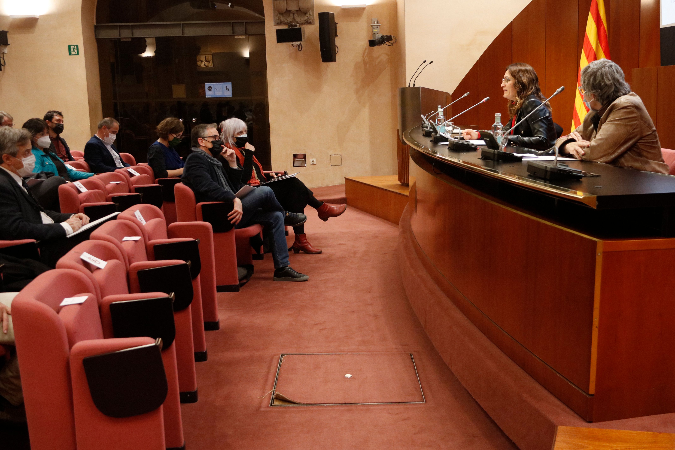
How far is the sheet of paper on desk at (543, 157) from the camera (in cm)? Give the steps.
Opposite edges: (518, 156), (577, 158)
Actual span: about 25.7 cm
Apparent span = sqrt((577 - 518)^2 + (158 - 156)^2) = 59 px
Focal length: about 560 px
Depth = focal length * actual span / apparent span = 560 * 25.7 / 59 = 243.9 cm
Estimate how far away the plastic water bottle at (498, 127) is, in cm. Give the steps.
Opposite edges: (499, 112), (497, 143)
Actual span: about 18.8 cm
Apparent span = sqrt((499 - 497)^2 + (143 - 112)^2) = 31 px
Depth = focal length * actual span / apparent span = 560 * 18.8 / 31 = 339.6 cm
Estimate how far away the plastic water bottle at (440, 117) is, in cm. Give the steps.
Opposite edges: (439, 105), (438, 133)
Actual span: about 23.1 cm
Apparent span = sqrt((439 - 438)^2 + (133 - 105)^2) = 28 px
Depth = focal length * actual span / apparent span = 560 * 23.1 / 28 = 462.0 cm
